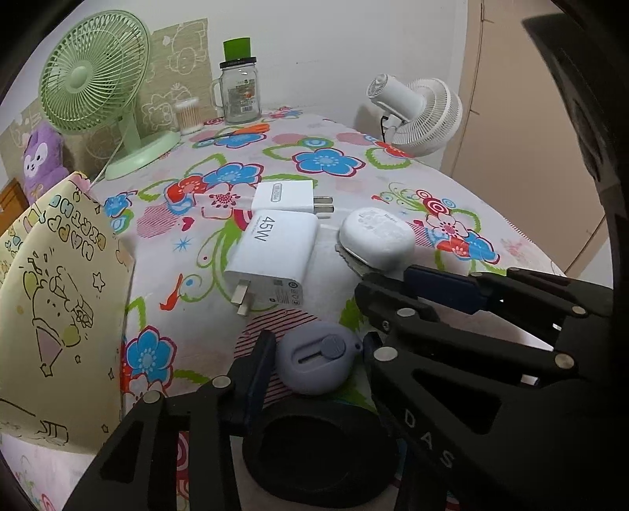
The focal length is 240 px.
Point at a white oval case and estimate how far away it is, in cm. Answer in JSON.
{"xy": [376, 238], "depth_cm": 15.1}
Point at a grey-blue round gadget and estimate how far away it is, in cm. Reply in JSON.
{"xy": [315, 364], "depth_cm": 10.8}
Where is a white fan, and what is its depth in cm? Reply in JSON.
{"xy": [421, 112], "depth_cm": 53.3}
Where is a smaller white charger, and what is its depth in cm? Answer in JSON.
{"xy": [289, 197], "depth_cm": 17.0}
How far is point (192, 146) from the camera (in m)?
0.333
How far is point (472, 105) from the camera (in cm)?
72.3
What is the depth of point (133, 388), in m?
0.102
